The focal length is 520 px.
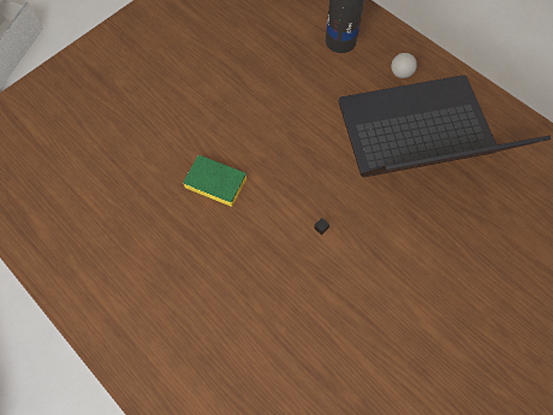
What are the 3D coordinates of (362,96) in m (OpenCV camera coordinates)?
(0.195, -0.252, 1.184)

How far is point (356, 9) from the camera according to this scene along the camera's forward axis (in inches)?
44.35

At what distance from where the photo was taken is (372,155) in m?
1.121

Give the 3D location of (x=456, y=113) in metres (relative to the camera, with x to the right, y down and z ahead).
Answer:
(0.399, -0.209, 1.164)

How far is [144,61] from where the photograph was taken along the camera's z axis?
1.246 metres

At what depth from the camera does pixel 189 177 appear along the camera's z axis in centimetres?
108.9

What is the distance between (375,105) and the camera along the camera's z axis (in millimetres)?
1175

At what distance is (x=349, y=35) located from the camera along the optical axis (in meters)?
1.197

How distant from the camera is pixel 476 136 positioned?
1139 mm

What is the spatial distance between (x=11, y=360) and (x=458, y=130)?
1508 mm

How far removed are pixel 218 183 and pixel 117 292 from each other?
0.297 m

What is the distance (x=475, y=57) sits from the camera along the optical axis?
213.9 centimetres

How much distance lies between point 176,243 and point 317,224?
0.954ft

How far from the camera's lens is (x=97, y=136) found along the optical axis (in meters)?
1.162

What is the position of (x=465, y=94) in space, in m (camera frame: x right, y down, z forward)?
(0.427, -0.256, 1.185)
